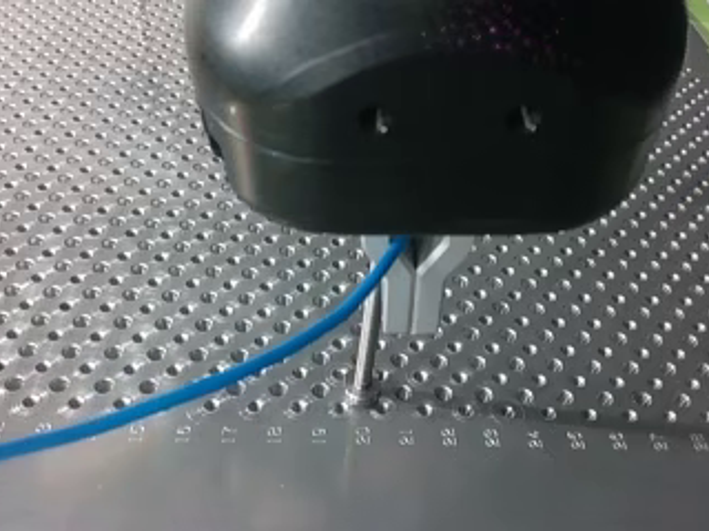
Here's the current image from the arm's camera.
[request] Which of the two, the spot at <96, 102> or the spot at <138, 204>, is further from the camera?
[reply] The spot at <96, 102>
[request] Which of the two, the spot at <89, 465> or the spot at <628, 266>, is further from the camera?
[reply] The spot at <628, 266>
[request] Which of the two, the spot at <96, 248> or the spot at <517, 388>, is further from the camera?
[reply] The spot at <96, 248>
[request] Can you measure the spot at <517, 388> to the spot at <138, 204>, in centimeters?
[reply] 24.8 cm
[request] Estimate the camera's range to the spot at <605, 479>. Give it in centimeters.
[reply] 29.7 cm
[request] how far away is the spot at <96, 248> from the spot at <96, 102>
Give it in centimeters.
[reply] 16.2 cm
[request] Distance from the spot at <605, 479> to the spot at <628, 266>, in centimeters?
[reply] 15.4 cm
